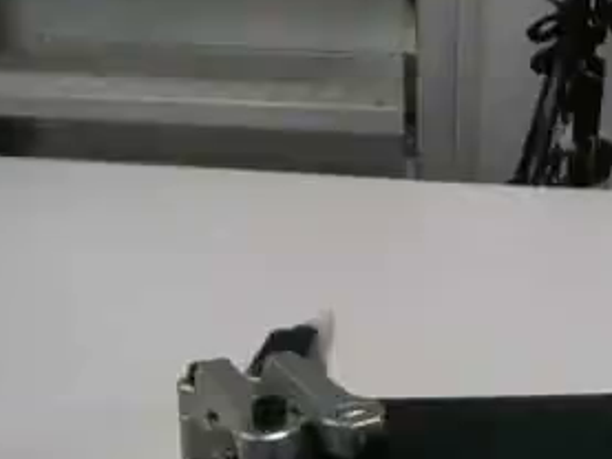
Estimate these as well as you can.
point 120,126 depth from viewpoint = 163 cm
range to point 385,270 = 49 cm
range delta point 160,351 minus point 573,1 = -66 cm
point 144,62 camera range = 144 cm
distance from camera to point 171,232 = 57 cm
